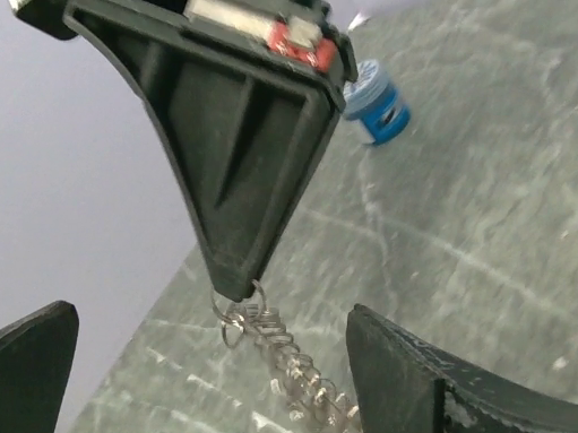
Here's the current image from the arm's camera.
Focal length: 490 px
In the pointing direction, the distance still to close between the jaws and the small blue jar near x=376, y=110 is 36.6 centimetres.
The side-to-side move that centers the gripper on the small blue jar near x=376, y=110 is 15.8 centimetres to the right.
